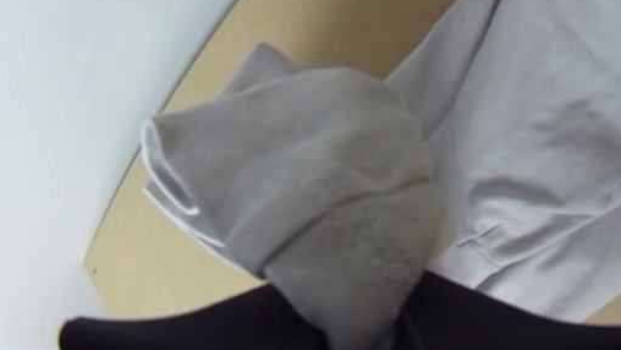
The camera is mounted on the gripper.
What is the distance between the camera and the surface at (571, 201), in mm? ~192 mm
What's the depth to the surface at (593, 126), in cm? ~18.8 cm
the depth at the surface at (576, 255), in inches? ~8.2 in
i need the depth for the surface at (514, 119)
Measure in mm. ~208 mm
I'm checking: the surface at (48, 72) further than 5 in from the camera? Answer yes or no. yes
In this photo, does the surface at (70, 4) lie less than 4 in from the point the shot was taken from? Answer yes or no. no
